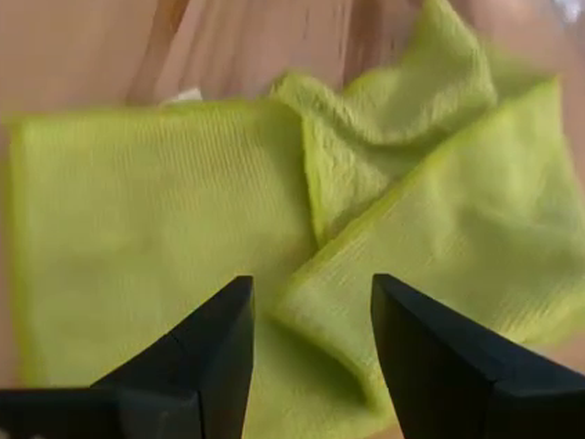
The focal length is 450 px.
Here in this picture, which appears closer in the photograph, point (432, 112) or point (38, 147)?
point (38, 147)

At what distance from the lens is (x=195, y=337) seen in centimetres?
7.2

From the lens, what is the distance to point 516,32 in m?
0.276

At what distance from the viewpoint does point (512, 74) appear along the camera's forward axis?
9.79 inches

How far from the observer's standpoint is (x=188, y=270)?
6.55 inches

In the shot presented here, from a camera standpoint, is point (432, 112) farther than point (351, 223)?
Yes

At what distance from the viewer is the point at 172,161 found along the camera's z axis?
18.6 centimetres

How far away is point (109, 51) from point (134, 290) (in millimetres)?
118

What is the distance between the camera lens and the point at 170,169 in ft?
0.605

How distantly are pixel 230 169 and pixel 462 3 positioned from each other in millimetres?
194

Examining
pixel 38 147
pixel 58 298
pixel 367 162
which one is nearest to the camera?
pixel 58 298

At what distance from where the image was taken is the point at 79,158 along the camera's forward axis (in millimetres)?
178

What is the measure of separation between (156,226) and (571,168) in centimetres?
20.0

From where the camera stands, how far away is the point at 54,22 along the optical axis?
208mm

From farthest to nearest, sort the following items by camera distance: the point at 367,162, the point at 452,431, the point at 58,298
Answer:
the point at 367,162
the point at 58,298
the point at 452,431

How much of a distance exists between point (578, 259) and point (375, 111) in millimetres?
107

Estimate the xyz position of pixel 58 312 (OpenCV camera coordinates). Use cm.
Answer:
(-8.0, 3.2, 15.0)

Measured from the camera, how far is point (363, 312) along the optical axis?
6.43 inches

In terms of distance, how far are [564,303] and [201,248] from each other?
0.141m

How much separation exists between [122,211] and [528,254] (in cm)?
16.4

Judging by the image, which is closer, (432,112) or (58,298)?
(58,298)

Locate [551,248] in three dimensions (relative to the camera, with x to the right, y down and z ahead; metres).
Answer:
(0.106, 0.012, 0.188)

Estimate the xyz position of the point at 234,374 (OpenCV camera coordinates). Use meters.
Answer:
(-0.010, 0.027, 0.079)
